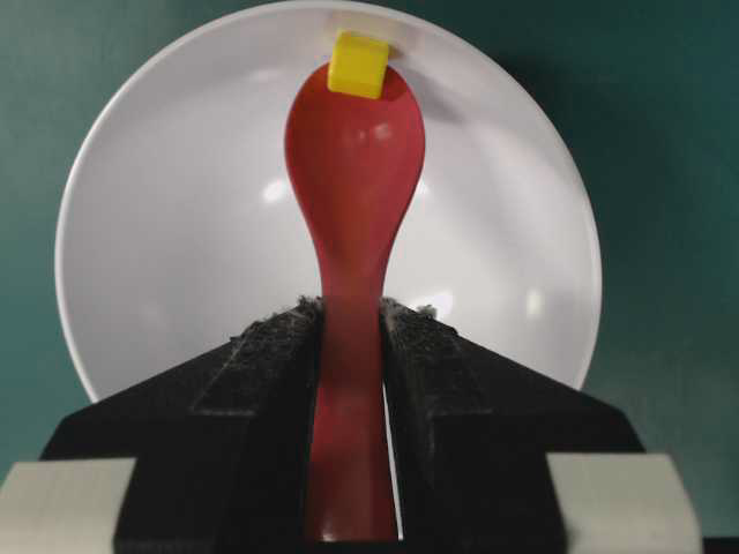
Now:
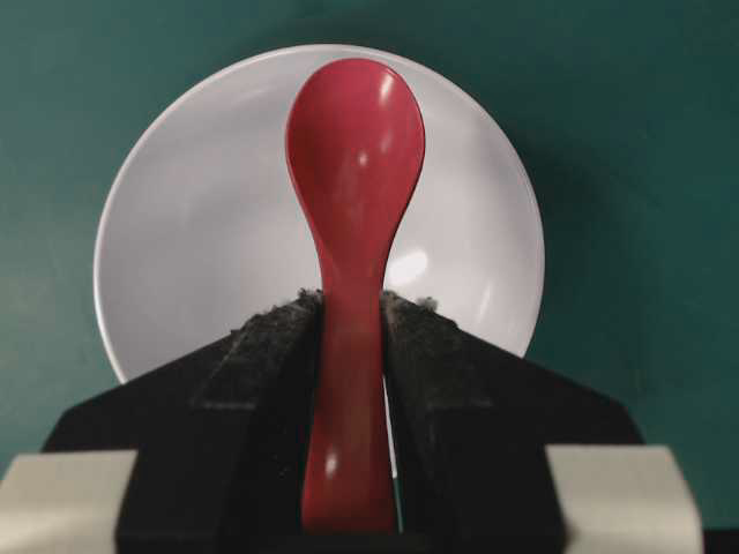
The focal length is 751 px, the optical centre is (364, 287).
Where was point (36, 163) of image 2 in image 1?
out of view
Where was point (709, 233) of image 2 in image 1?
out of view
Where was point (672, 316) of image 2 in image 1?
[732, 316]
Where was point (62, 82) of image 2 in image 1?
out of view
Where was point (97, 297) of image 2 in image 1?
[69, 323]
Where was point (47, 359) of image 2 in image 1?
[30, 310]
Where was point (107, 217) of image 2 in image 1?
[71, 226]
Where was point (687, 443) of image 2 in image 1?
[720, 450]
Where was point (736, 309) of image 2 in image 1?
out of view
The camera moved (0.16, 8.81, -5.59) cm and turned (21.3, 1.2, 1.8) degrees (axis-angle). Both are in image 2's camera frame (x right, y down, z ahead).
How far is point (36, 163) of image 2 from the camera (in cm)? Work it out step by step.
Match in image 1: out of view, so can't triangulate
Depth by eye ≈ 34.0 cm
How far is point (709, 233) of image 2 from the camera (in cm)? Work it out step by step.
Match in image 1: out of view, so can't triangulate
Depth by eye ≈ 29.8 cm
